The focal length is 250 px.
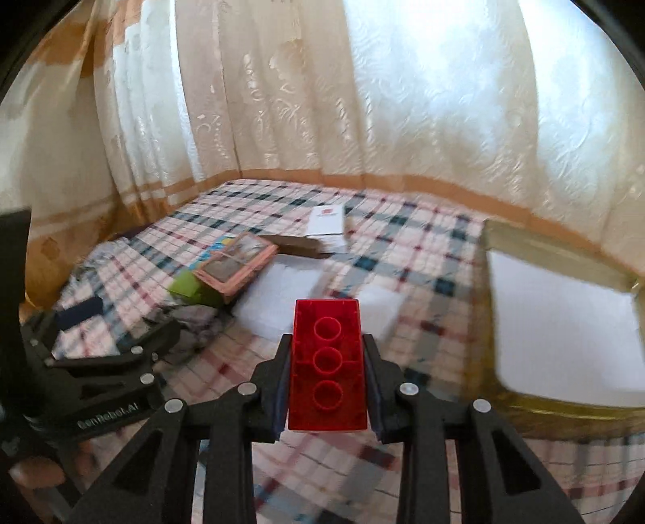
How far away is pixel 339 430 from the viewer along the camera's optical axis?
0.086m

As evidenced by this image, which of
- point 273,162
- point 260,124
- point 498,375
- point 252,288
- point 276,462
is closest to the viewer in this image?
point 498,375

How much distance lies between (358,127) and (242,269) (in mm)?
294

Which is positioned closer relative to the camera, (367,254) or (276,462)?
(276,462)

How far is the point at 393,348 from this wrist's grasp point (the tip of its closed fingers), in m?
0.071

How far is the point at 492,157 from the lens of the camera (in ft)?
0.859

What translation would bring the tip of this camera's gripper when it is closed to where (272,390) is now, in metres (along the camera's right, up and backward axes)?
(-0.019, -0.002, 0.051)

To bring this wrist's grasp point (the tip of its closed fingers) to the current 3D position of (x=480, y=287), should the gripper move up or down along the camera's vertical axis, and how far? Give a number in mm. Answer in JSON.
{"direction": "up", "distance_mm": 29}

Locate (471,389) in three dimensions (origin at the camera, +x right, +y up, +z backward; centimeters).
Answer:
(9.2, -7.0, -12.4)

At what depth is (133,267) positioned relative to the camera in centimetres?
29.9

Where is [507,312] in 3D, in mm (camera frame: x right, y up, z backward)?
(162, -31, -175)

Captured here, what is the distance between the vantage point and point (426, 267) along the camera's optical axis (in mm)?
245

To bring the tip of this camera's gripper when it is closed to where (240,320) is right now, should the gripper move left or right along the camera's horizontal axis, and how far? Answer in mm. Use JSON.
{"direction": "left", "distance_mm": 70}

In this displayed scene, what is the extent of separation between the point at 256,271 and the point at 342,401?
14.9cm

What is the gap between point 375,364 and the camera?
0.092 m

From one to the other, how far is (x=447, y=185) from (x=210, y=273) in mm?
360

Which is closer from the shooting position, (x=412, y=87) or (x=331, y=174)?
(x=412, y=87)

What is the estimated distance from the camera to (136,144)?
2.051 ft

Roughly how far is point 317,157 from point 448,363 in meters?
0.403

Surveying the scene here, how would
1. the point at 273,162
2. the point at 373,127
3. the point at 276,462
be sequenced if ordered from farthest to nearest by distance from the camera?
the point at 273,162
the point at 373,127
the point at 276,462

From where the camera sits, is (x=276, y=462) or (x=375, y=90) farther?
(x=375, y=90)

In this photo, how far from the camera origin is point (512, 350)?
0.485ft

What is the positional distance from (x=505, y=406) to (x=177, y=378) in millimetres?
226

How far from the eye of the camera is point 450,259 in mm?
251

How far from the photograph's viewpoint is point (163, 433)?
0.049m

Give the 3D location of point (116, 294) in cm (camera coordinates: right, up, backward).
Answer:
(-28.9, -2.3, -25.2)

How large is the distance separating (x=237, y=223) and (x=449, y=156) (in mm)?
345
